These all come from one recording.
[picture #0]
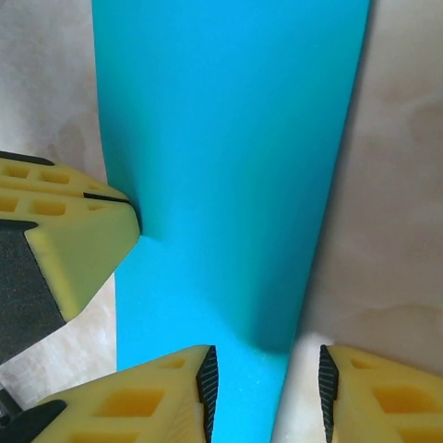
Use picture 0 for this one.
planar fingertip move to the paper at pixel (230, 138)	1.0 cm left, 5.1 cm up
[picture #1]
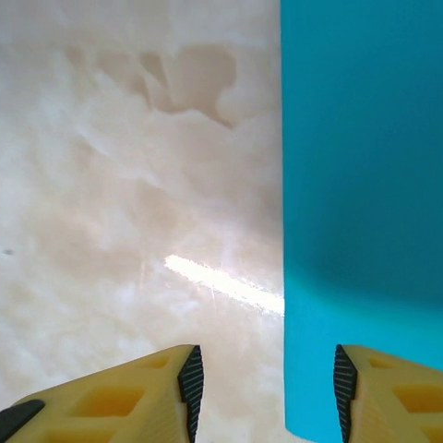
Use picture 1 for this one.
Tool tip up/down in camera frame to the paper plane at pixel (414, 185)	Up
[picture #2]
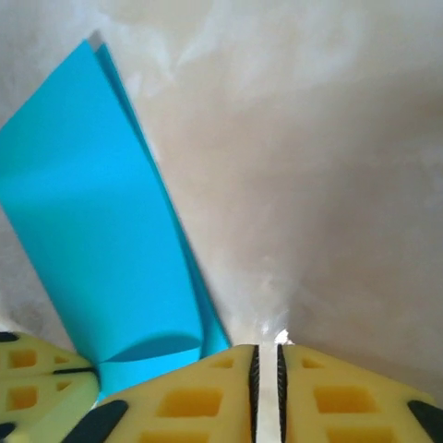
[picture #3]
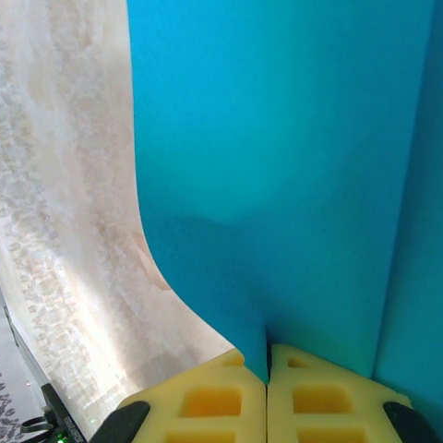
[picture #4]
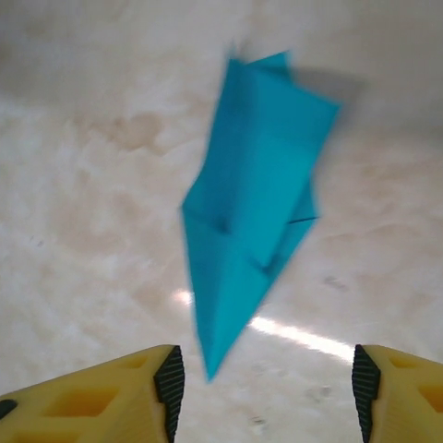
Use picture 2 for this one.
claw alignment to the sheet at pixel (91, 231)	6.7 cm left, 1.1 cm up
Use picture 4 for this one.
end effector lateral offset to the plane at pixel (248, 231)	1.1 cm left
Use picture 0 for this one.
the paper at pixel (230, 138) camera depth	9.6 cm
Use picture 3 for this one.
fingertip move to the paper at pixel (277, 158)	0.1 cm right, 5.5 cm up, 0.4 cm back
